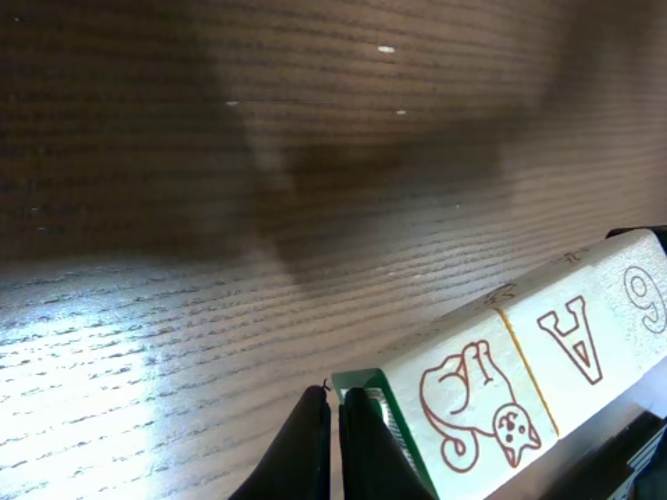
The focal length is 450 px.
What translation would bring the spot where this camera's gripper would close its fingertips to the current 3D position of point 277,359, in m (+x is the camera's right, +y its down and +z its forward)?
(-0.016, -0.002, 0.037)

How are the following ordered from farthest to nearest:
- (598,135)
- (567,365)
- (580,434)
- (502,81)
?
1. (580,434)
2. (598,135)
3. (502,81)
4. (567,365)

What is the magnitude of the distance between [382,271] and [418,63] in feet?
0.20

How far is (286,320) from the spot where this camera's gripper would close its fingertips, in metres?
0.04

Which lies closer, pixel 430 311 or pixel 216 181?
pixel 216 181

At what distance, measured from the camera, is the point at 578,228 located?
8.64 inches

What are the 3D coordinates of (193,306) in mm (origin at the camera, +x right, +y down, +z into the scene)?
(-34, 14, 109)

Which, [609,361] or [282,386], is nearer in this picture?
[609,361]

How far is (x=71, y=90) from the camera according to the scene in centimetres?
7.9

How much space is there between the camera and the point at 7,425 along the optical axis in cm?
9.4

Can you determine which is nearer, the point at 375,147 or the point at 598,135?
the point at 375,147

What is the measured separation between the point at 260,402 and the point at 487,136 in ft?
0.37

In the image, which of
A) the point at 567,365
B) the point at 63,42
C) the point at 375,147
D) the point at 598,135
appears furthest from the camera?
the point at 598,135

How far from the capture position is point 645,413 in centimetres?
48.0

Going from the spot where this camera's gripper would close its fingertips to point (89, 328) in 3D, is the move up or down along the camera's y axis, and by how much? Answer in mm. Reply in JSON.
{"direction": "up", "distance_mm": 17}

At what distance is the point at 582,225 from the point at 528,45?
0.11m

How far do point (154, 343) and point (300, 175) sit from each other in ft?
0.18

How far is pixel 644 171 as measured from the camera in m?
0.24

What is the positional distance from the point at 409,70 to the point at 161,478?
0.13 meters

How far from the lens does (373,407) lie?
81 millimetres

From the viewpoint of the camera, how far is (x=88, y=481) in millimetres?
110

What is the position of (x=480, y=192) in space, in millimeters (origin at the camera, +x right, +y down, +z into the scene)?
(52, -21, 160)

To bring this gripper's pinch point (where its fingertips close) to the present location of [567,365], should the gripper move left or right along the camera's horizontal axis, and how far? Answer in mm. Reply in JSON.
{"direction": "right", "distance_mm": 51}

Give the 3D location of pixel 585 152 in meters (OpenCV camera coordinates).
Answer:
(0.110, -0.043, 0.195)

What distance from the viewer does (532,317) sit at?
0.10 metres

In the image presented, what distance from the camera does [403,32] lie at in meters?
0.12
